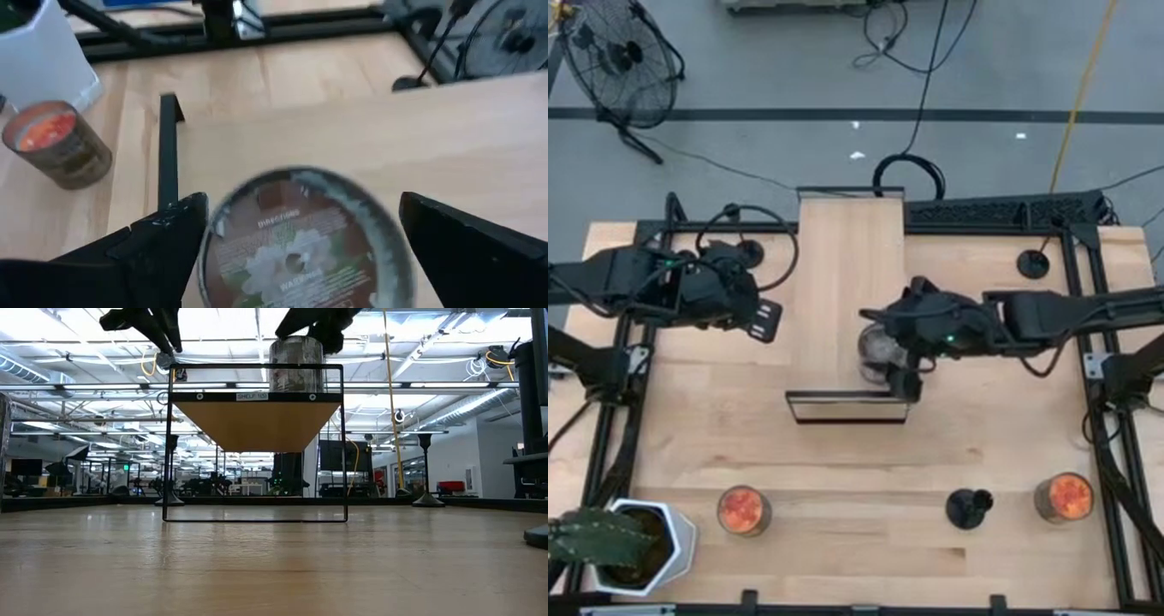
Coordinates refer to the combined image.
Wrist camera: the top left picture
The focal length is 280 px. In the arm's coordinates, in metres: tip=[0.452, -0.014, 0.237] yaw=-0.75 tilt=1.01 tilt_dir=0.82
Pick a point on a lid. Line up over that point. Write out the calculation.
Lid: at (300, 248)
Where the gripper would land: (300, 219)
Gap right in the image ≈ 0.000 m
Gap up in the image ≈ -0.013 m
Image right, in the arm's axes = (cos(yaw), sin(yaw)) = (cos(-0.75), sin(-0.75)) = (0.732, -0.682)
Image up, in the arm's axes = (-sin(yaw), cos(yaw)) = (0.682, 0.732)
Move = gap right × image right + gap up × image up = 0.000 × (0.732, -0.682) + (-0.013) × (0.682, 0.732) = (-0.009, -0.010) m
Target = tip + move = (0.452, -0.014) + (-0.009, -0.010) = (0.443, -0.024) m
Distance to move = √((-0.009)² + (-0.010)²) = 0.013 m
Lined up before the move (within 0.02 m)? 0.013 < 0.02, so yes
